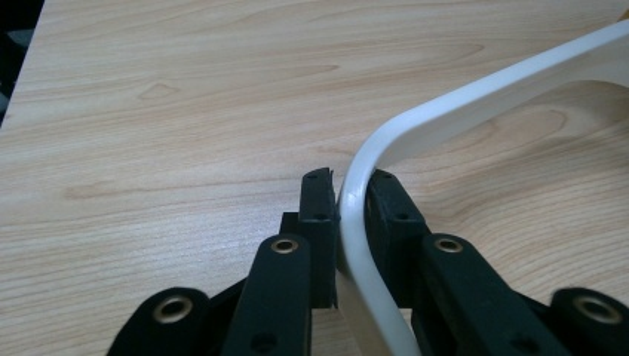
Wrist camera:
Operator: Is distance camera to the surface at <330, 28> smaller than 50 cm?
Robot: yes
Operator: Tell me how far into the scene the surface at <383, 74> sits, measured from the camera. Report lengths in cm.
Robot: 19.0 cm
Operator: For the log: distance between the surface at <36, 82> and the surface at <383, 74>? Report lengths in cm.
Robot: 19.6 cm
